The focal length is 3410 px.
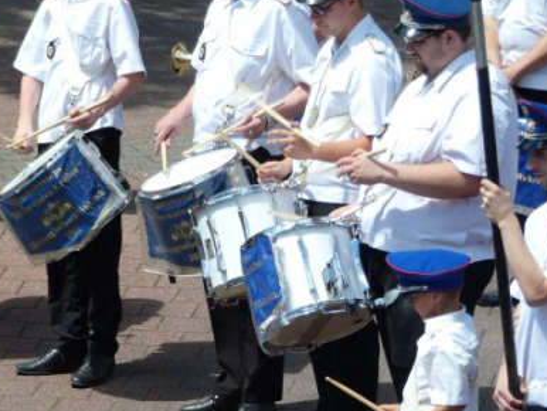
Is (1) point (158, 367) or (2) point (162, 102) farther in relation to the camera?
(2) point (162, 102)

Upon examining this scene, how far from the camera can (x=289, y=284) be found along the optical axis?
1145cm

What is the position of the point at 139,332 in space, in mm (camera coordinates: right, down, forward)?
(-623, 590, 15882)

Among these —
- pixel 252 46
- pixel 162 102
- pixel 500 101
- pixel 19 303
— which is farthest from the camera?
pixel 162 102

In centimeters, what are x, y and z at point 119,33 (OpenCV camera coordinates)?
(-64, -72, 1430)

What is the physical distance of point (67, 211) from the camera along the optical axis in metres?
13.7

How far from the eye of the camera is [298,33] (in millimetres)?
13584

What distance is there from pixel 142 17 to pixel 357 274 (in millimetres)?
13377

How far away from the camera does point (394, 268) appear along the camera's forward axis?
10891 millimetres

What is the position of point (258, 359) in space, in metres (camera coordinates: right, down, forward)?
(-0.06, 0.62, 13.81)

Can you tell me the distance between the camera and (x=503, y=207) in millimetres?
9531

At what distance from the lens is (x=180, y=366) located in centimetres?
1517

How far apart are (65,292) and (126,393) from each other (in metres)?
0.57

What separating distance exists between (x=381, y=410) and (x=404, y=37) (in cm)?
144

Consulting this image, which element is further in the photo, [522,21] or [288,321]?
[522,21]

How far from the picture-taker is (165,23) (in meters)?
24.5

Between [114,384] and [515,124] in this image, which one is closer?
[515,124]

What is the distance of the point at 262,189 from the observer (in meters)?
12.5

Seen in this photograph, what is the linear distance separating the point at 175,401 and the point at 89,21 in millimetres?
1641

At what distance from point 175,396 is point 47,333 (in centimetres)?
142

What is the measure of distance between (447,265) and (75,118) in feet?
12.1

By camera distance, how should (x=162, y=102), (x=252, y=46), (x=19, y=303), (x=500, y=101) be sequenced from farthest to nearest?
(x=162, y=102)
(x=19, y=303)
(x=252, y=46)
(x=500, y=101)

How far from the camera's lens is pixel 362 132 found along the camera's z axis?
1241 cm
